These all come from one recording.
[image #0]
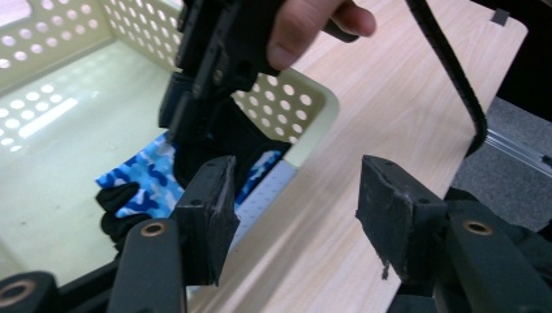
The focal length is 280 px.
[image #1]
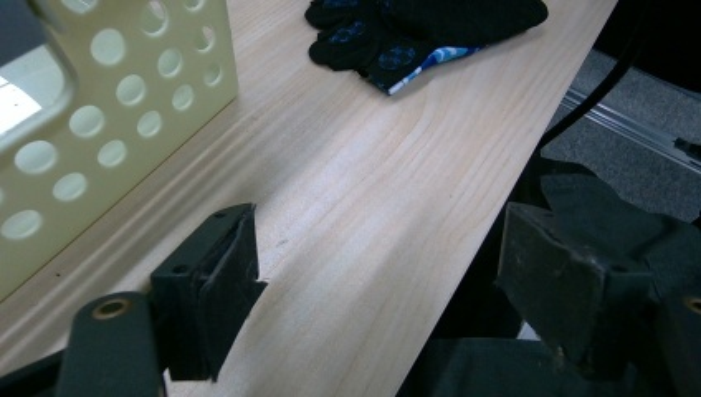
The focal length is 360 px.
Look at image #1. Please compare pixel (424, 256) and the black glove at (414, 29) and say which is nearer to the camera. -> That's pixel (424, 256).
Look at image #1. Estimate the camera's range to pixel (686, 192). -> Its depth is about 1.058 metres.
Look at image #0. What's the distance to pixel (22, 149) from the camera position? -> Looks like 0.235 metres.
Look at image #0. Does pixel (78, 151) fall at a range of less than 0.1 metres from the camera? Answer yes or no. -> no
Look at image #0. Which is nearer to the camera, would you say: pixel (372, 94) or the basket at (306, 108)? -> Pretty sure it's the basket at (306, 108).
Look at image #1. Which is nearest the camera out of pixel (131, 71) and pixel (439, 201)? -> Pixel (131, 71) is closer.
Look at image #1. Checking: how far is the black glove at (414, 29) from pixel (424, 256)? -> They're about 0.112 metres apart.
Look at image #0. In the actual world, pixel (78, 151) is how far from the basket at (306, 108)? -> Around 0.195 metres.
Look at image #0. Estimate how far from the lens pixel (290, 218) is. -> Somewhere near 0.228 metres.
